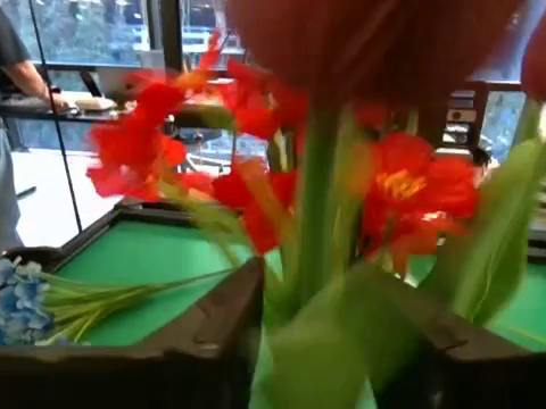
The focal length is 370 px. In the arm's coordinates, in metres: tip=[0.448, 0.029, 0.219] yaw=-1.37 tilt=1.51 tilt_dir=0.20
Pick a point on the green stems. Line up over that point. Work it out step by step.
Green stems: at (314, 227)
Where the gripper would land: (309, 273)
Error right in the image: about 0.000 m
Error up in the image: about -0.001 m
Image right, in the arm's axes = (cos(yaw), sin(yaw)) = (cos(-1.37), sin(-1.37)) = (0.199, -0.980)
Image up, in the arm's axes = (-sin(yaw), cos(yaw)) = (0.980, 0.199)
Move = error right * image right + error up * image up = 0.000 * (0.199, -0.980) + (-0.001) * (0.980, 0.199) = (-0.001, 0.000) m
Goal = tip + move = (0.448, 0.029) + (-0.001, 0.000) = (0.447, 0.029) m
Distance to move = sqrt((-0.001)^2 + 0.000^2) = 0.001 m
Lined up before the move (within 0.02 m)? 0.001 < 0.02, so yes
